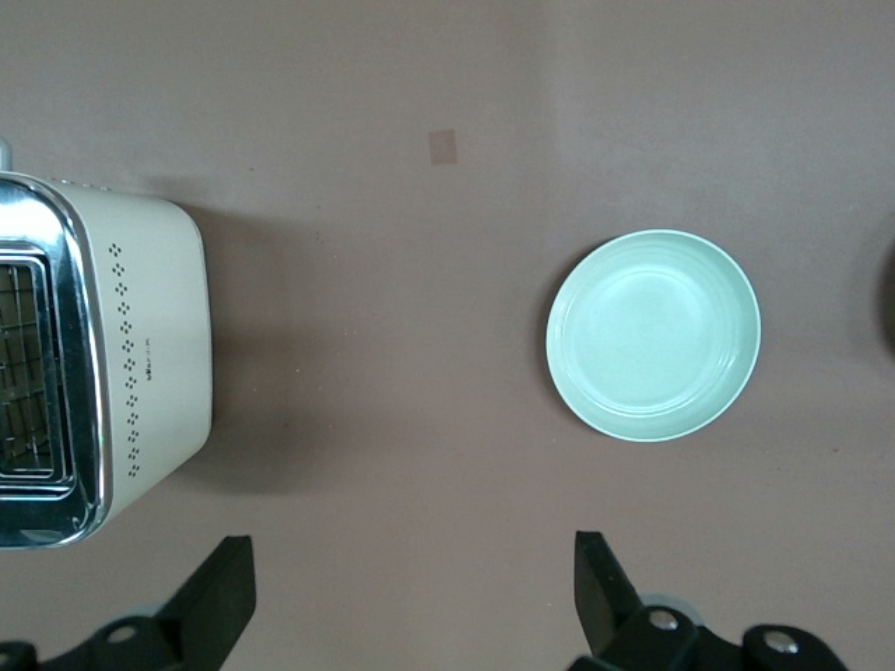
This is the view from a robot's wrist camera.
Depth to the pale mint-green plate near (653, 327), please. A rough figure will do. 51 cm
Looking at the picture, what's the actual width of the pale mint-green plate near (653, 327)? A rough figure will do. 20 cm
